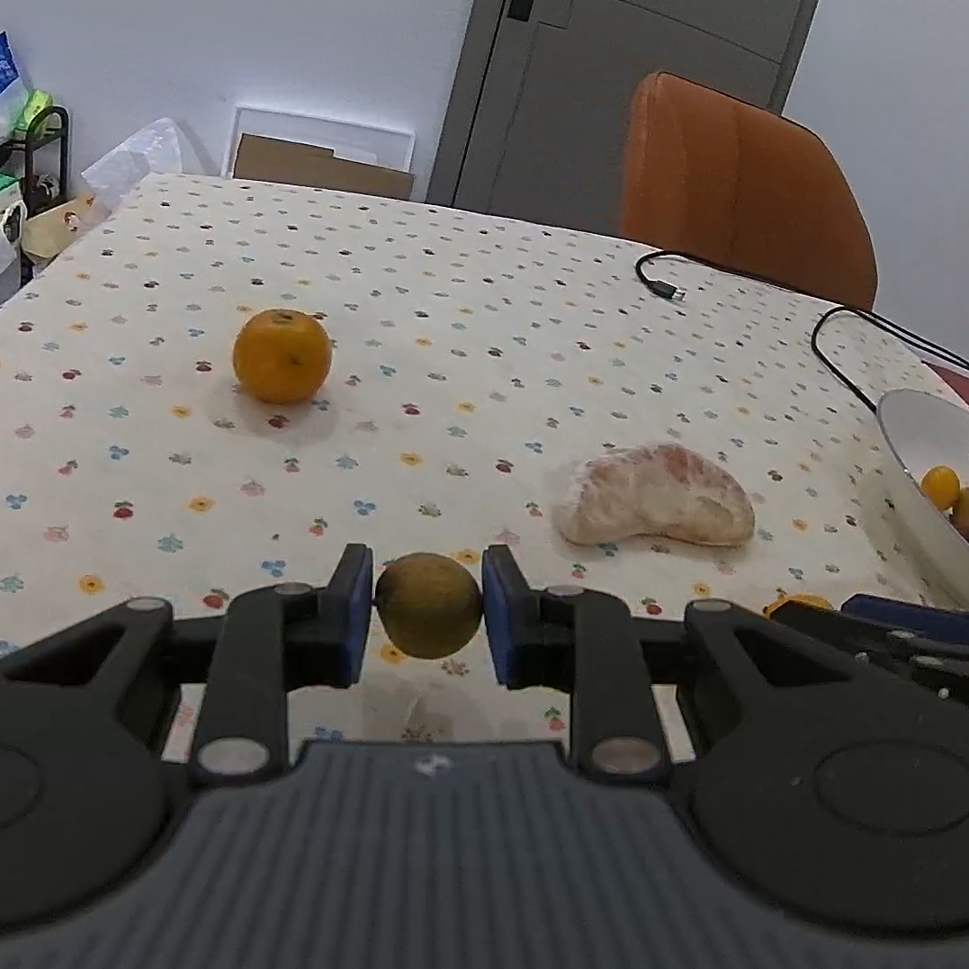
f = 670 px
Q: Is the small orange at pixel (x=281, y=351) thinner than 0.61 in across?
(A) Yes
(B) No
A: (B)
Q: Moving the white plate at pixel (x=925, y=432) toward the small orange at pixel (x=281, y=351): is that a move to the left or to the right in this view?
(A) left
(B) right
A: (A)
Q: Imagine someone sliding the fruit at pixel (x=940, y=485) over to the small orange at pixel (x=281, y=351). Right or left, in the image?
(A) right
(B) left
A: (B)
